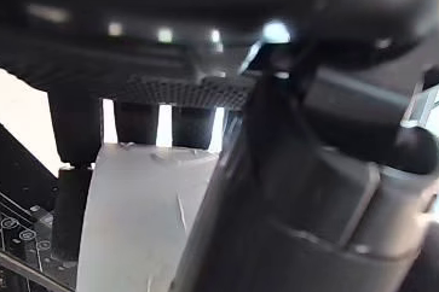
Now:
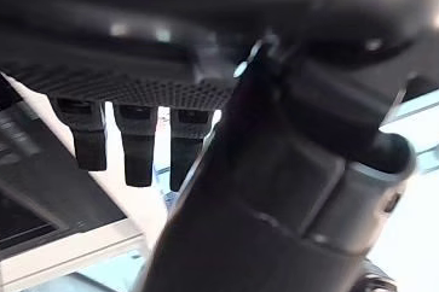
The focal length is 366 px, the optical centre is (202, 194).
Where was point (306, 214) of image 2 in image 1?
on the gripper
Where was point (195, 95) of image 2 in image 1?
on the gripper
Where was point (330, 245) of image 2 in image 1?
on the gripper
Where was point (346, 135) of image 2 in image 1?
on the gripper
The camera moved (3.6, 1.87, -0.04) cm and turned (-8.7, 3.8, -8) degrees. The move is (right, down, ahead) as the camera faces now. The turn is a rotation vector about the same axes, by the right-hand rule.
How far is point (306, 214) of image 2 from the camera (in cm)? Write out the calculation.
Match in image 1: it moves with the camera, so can't triangulate
Depth ≈ 5.6 cm
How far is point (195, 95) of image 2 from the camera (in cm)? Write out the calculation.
Match in image 1: it moves with the camera, so can't triangulate
Depth ≈ 9.0 cm
